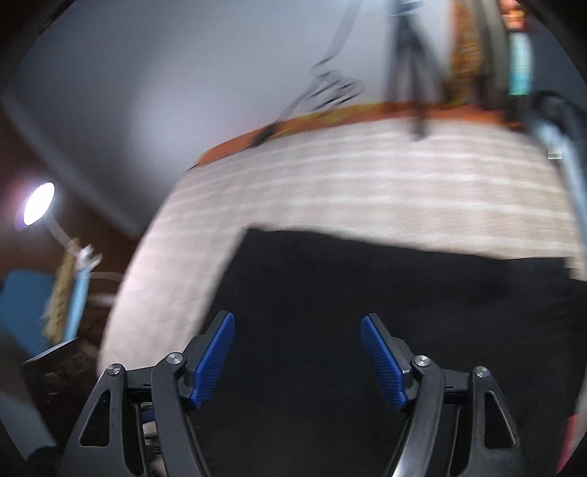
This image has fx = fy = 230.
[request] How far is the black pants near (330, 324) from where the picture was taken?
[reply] about 17.6 cm
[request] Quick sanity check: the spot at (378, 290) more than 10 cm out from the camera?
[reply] yes
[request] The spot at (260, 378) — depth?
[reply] about 17.3 cm
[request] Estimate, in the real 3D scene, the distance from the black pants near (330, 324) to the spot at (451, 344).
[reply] about 9.7 cm
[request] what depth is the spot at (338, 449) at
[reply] about 11.8 cm
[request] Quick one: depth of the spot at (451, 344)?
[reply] about 12.6 cm
